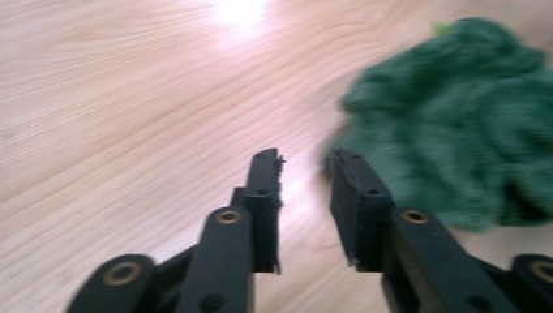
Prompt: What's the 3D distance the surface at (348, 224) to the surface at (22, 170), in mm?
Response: Roughly 196 millimeters.

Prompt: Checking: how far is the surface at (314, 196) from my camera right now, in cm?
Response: Approximately 18.0 centimeters.

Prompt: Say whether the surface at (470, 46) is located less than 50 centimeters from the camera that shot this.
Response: Yes

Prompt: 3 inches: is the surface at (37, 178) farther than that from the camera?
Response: Yes

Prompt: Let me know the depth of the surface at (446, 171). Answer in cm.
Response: Estimated at 16.9 centimeters.

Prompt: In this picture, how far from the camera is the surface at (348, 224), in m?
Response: I'd say 0.080 meters.

